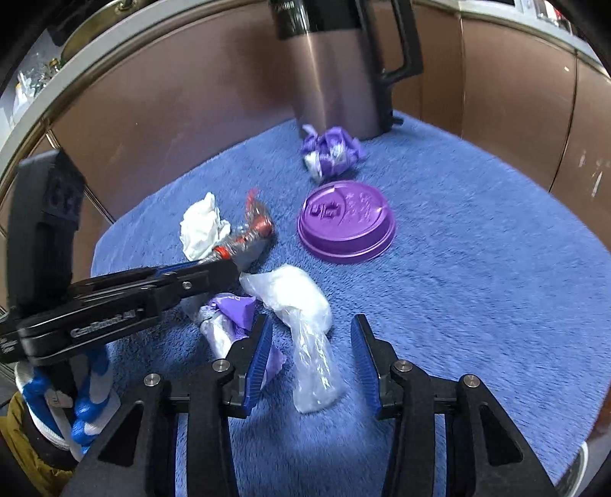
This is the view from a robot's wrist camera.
<question>The purple lid is how far from the camera (centimeters)?</question>
<answer>17.6</answer>
<question>please estimate depth for the blue towel
In centimeters, please.</question>
<answer>13.4</answer>
<question>What's the length of the vector from the purple lid at pixel [346, 223] to the blue towel at pixel [491, 282] (centimeters)?</question>
<answer>12.1</answer>
<question>For a two-finger grasp, how wide is the purple lid (centimeters)?</question>
<answer>7.9</answer>
<question>Give me the depth of the white tissue at pixel [202, 226]. In centimeters, please.</question>
<answer>21.0</answer>
